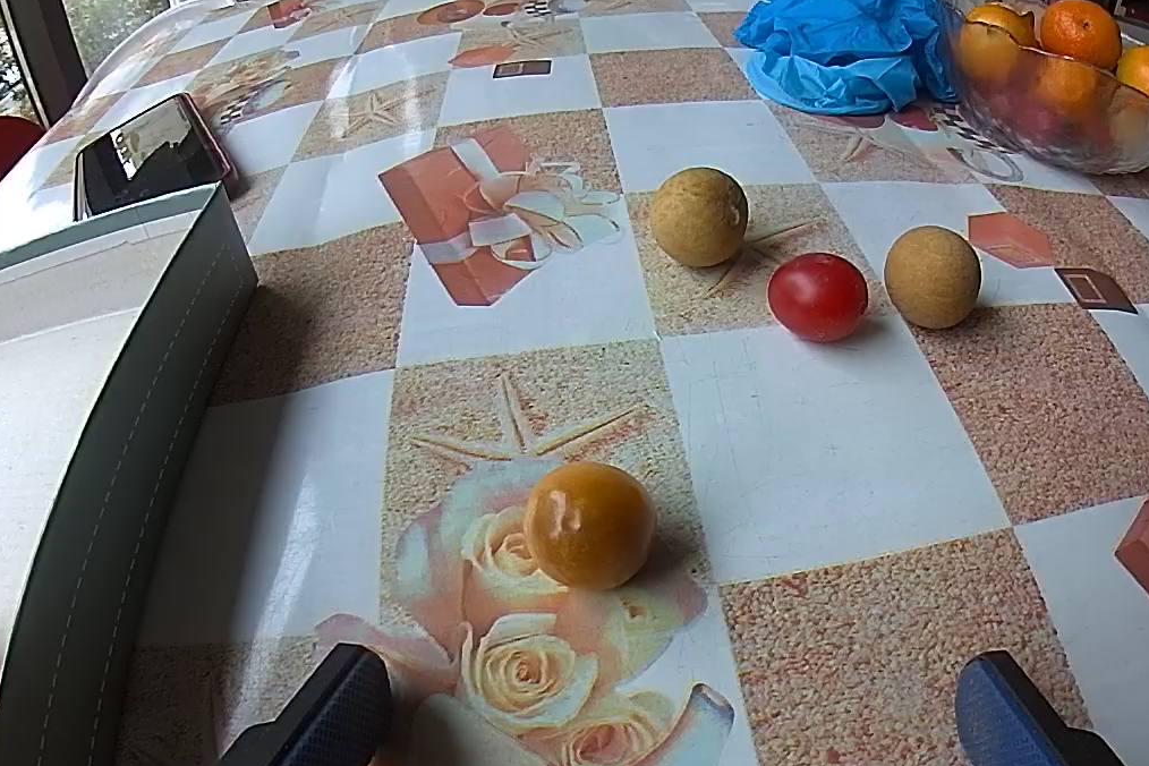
<question>To slide the red tomato at (813,292) toward the smartphone at (164,150), which way do I push it, left or right, from the camera's view?</question>
<answer>left</answer>
<question>If you cut the photo vertically between the smartphone at (164,150) and the red tomato at (813,292), would the red tomato at (813,292) be on the right-hand piece?</question>
<answer>yes</answer>
<question>Would the smartphone at (164,150) need a longer hook than the red tomato at (813,292) to pull it in to the camera?</question>
<answer>yes</answer>
<question>Sorting objects by depth in ascending order, with depth measured from the camera, which comes last, the red tomato at (813,292) or the smartphone at (164,150)?</question>
<answer>the smartphone</answer>
